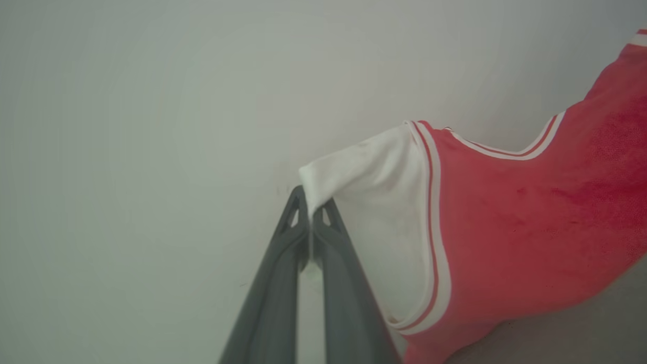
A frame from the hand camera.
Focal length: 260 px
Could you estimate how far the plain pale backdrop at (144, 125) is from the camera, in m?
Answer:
~0.242 meters
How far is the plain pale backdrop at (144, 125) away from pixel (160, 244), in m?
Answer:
~0.136 meters
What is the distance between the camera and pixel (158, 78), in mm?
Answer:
~231 millimeters
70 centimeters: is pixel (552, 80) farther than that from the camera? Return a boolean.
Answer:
false
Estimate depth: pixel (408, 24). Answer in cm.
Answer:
~25.8 centimeters
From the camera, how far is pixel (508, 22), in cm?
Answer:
~27.8 centimeters
